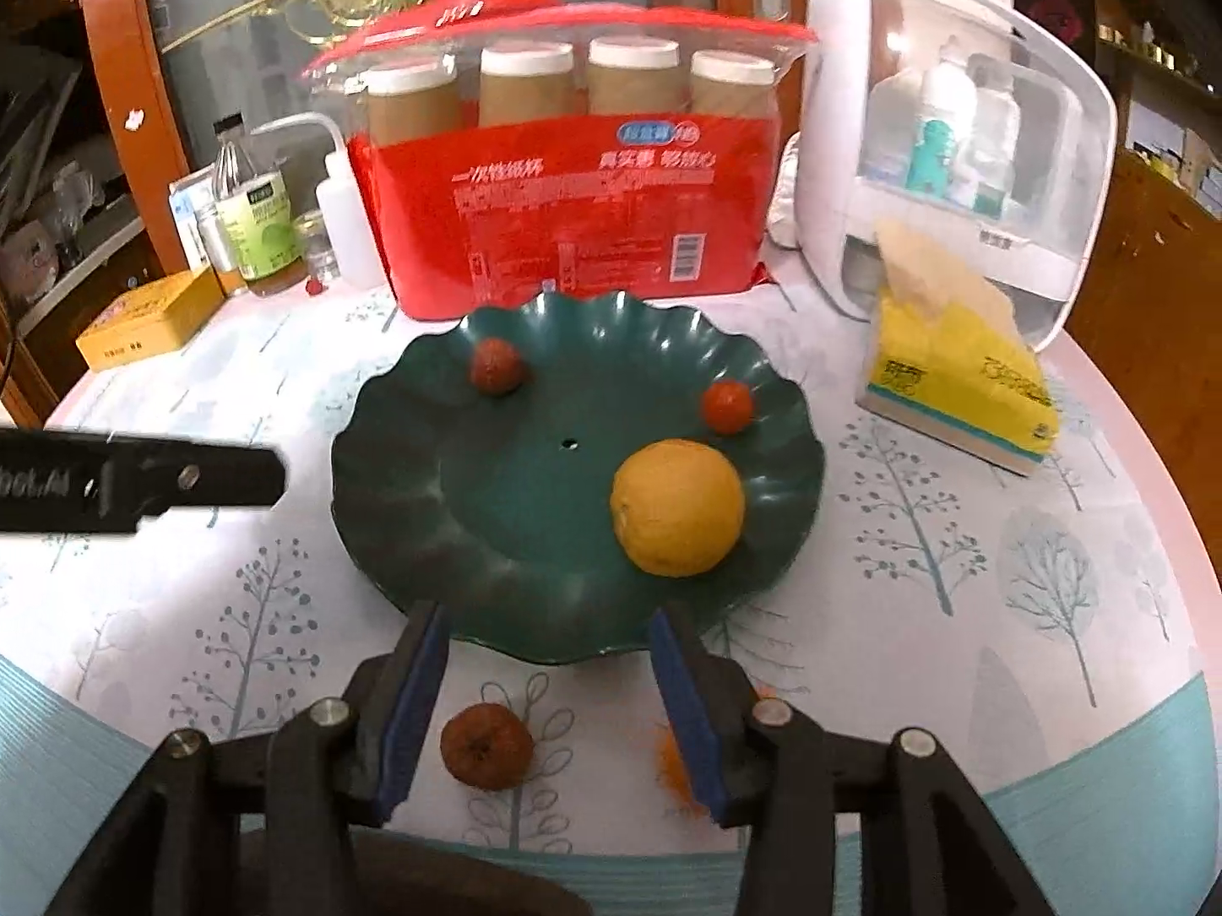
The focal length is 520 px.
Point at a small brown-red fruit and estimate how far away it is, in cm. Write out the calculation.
Location: (496, 363)
Endpoints: (494, 395), (502, 339)
Span in pixels = sqrt((502 - 494)**2 + (395 - 339)**2) = 57 px
Real span ~ 3.2 cm
Depth = focal length * real span / span in pixels = 520 * 3.2 / 57 = 29.2 cm
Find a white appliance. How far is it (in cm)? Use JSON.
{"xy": [882, 116], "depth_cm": 28.1}
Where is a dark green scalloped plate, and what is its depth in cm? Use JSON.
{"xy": [469, 501], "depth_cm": 24.4}
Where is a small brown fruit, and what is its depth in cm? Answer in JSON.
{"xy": [483, 745], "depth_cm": 15.0}
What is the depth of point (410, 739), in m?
0.07
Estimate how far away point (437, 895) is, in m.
0.11
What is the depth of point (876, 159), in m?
0.30
